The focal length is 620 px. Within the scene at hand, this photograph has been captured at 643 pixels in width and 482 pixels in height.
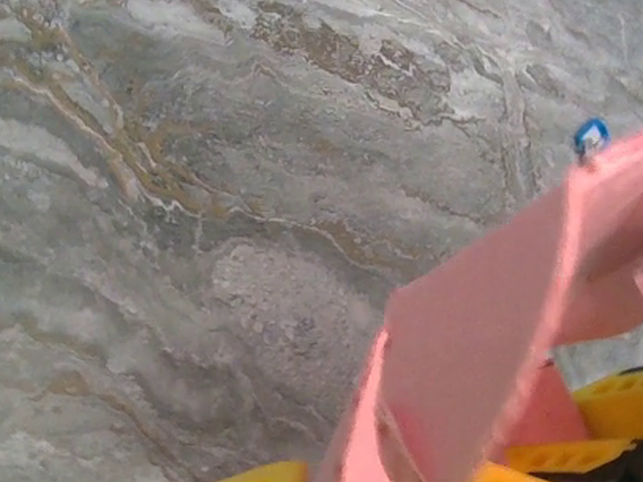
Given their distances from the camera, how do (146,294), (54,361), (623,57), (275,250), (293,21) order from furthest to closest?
1. (623,57)
2. (293,21)
3. (275,250)
4. (146,294)
5. (54,361)

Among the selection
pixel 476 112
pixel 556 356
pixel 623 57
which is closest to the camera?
pixel 556 356

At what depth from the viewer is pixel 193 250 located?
219 millimetres

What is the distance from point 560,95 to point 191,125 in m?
0.276

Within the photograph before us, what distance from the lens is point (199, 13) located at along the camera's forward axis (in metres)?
0.255

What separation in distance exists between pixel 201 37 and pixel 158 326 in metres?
0.118

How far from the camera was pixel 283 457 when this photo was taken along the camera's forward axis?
8.39 inches

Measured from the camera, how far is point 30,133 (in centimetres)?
20.1

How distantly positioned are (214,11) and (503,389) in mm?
229

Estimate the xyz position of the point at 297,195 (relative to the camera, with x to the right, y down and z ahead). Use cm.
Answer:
(-0.9, -1.8, 25.4)

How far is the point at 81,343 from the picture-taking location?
0.619 ft

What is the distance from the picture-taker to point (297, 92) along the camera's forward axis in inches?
10.70

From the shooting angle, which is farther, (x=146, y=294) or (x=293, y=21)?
(x=293, y=21)

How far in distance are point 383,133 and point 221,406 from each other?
0.152m

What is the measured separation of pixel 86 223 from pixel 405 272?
13.4cm

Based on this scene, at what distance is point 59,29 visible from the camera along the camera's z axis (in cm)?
21.8

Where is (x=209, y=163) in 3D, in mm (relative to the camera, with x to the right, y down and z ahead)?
(-41, -28, 235)

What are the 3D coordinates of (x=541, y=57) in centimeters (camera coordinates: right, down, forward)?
(14.8, -12.3, 41.1)

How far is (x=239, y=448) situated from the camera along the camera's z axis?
8.09 inches

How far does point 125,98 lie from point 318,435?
0.138 meters

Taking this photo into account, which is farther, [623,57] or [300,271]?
[623,57]

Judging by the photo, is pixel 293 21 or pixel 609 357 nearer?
pixel 293 21

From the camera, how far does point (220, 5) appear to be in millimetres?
262
